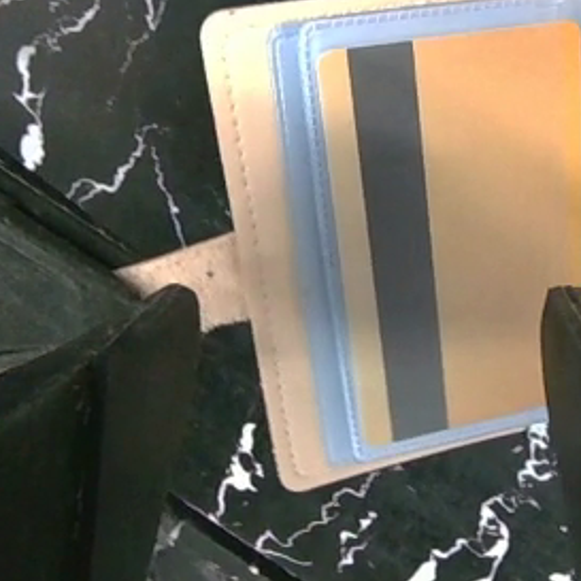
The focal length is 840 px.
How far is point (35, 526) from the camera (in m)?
0.080
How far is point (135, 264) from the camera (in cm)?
16.2
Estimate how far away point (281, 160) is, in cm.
15.4
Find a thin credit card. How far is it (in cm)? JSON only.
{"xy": [452, 133], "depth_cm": 15.6}
